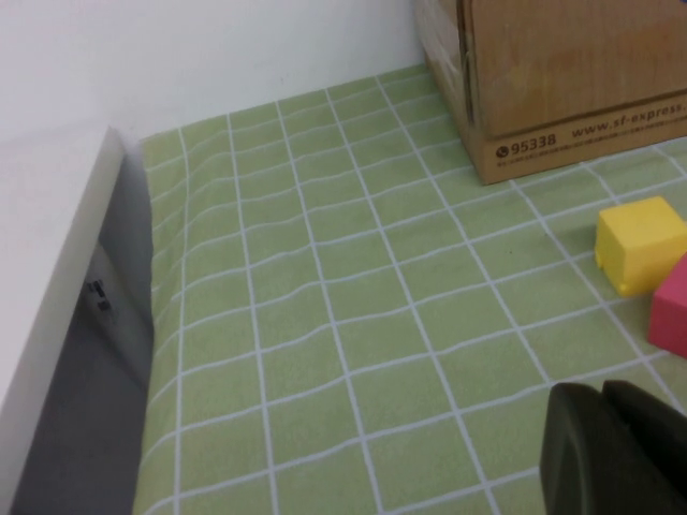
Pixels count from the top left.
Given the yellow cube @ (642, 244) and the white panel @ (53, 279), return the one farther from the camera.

The white panel.

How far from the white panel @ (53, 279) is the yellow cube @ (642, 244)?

37.6 cm.

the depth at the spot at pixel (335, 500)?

30.4 cm.

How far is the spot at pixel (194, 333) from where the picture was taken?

41.0 cm.

